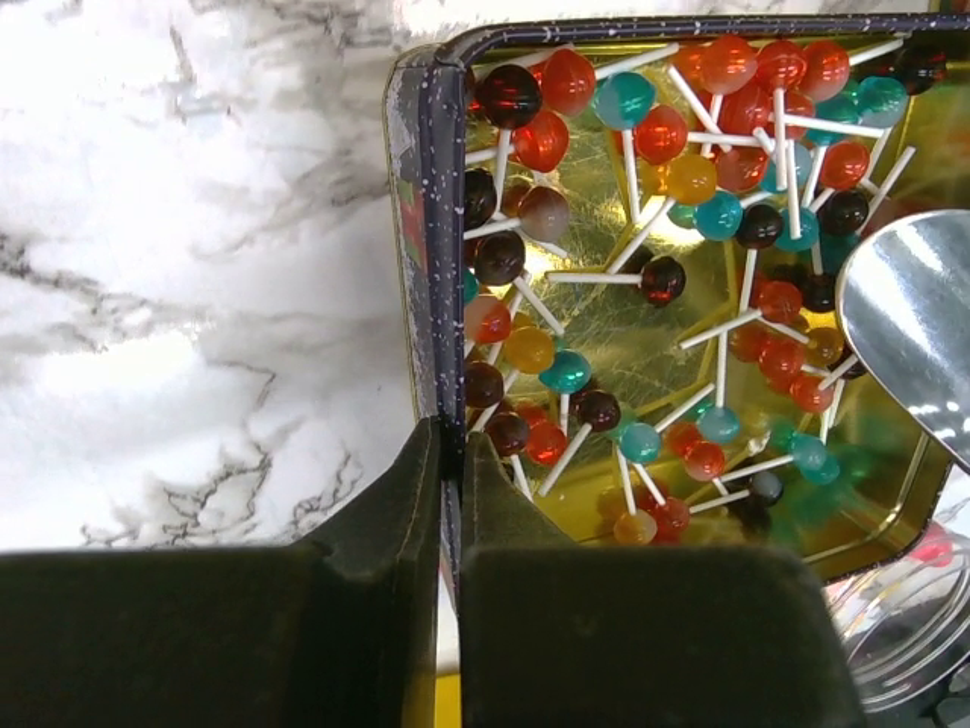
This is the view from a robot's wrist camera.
Figure out whether the shiny metal scoop lies left or right of the hand. Use a full sentence. -> Relative to my fingers, the shiny metal scoop is on my right.
Along the gripper's forward direction, how far do the fingertips have left to the shiny metal scoop? Use a full sentence. -> Only counting the approach direction, the shiny metal scoop is forward of the fingertip plane by 47 mm.
